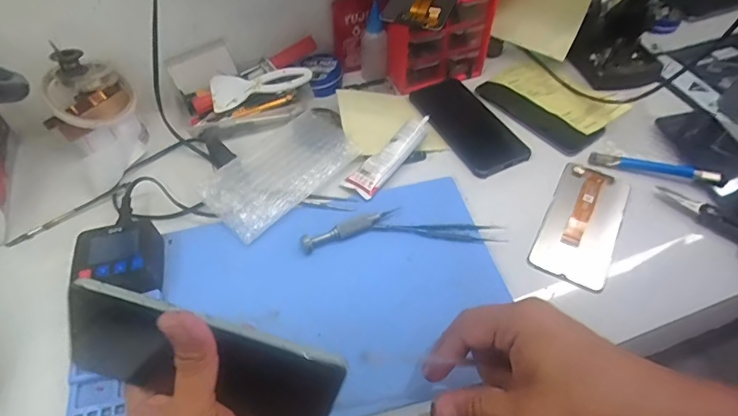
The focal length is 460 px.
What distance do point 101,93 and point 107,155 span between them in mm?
71

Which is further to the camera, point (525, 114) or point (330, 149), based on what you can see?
point (525, 114)

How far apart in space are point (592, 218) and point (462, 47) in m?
0.300

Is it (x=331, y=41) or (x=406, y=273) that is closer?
(x=406, y=273)

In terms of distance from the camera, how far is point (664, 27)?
710mm

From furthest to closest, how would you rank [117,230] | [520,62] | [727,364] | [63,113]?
[727,364], [520,62], [63,113], [117,230]

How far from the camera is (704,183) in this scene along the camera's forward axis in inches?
19.94

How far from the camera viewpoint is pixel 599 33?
2.134 feet

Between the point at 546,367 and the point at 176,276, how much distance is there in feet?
1.084

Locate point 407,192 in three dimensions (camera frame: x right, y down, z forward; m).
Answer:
(0.042, -0.017, 0.495)

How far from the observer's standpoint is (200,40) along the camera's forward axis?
58.0 centimetres

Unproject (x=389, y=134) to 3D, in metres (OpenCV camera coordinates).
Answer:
(0.025, -0.087, 0.546)

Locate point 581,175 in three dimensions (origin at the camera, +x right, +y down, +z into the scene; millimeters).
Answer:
(242, -37, 526)

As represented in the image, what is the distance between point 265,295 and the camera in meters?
0.427

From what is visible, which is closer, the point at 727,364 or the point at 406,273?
the point at 406,273

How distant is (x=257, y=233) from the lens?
45.8cm

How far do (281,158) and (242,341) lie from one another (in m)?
0.286

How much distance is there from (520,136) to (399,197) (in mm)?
188

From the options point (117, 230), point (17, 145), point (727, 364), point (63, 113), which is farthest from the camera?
point (727, 364)

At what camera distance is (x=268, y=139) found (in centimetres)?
53.4

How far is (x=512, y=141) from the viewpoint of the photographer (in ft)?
1.846

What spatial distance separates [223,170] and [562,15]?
496mm

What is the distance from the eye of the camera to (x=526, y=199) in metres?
0.533
